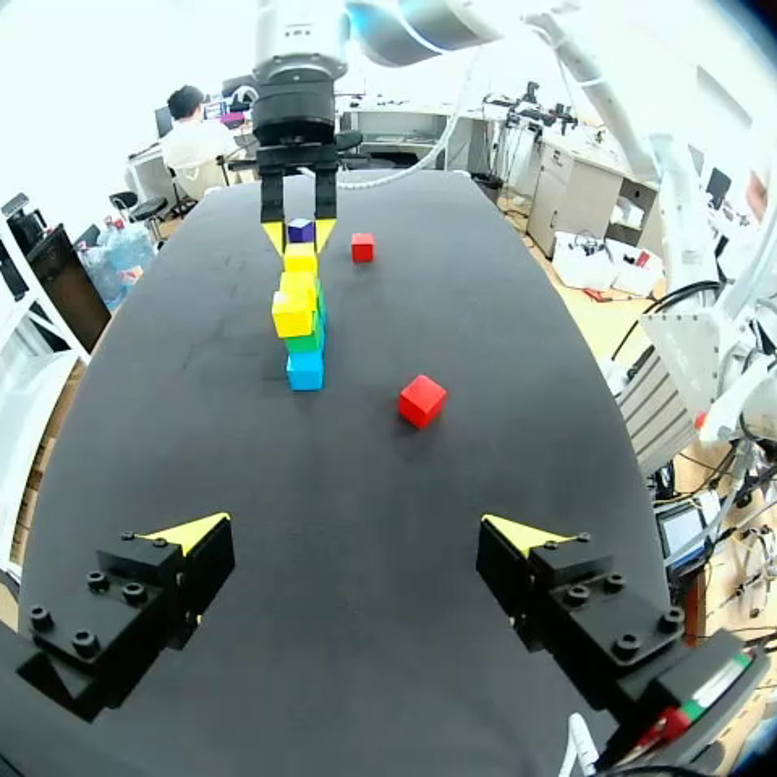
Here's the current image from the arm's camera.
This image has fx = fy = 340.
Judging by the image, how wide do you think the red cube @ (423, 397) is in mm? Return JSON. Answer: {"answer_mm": 36}
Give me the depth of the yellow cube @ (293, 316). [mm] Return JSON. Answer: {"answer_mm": 281}
